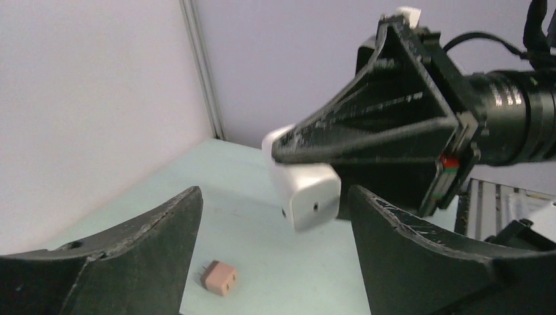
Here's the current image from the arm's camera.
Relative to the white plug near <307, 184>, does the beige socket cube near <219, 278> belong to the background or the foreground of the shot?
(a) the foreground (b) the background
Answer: (b) the background
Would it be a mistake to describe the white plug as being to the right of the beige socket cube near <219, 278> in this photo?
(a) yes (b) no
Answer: (b) no
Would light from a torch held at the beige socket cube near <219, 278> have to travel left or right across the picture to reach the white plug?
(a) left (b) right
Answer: (b) right
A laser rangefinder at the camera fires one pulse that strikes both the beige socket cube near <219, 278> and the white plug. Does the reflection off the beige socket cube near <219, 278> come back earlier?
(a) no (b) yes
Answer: (a) no
